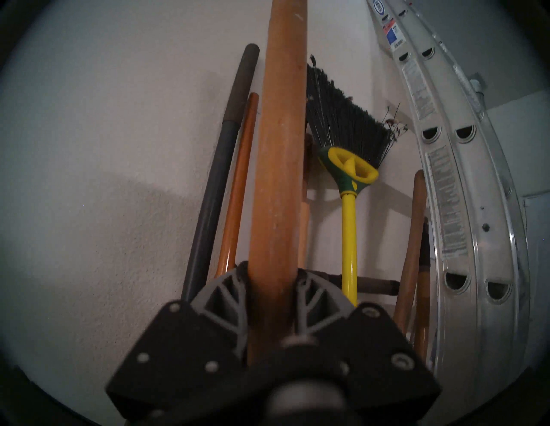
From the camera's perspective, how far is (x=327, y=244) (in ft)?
1.556

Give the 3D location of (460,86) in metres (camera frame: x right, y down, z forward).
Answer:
(0.414, -0.277, 0.365)

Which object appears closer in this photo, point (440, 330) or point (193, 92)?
point (440, 330)

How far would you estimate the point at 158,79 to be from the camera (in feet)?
1.175

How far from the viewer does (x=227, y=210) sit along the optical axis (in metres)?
0.351

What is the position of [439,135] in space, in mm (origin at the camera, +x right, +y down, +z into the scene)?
(344, -159, 384)

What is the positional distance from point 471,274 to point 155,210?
1.704ft

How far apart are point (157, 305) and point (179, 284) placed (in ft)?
0.157

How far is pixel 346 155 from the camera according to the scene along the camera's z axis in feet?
1.277

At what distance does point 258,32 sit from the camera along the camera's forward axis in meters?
0.477

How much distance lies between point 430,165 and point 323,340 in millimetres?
468

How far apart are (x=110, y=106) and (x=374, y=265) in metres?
0.676

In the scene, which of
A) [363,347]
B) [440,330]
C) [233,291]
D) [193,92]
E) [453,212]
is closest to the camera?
[363,347]

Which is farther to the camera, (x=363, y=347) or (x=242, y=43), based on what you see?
(x=242, y=43)

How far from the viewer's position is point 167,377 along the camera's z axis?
48mm

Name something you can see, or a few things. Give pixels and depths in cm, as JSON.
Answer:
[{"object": "stick", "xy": [280, 149], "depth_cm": 11.4}]

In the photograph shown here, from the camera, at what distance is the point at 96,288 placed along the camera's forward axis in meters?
0.278

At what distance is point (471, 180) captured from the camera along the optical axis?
32.7 cm
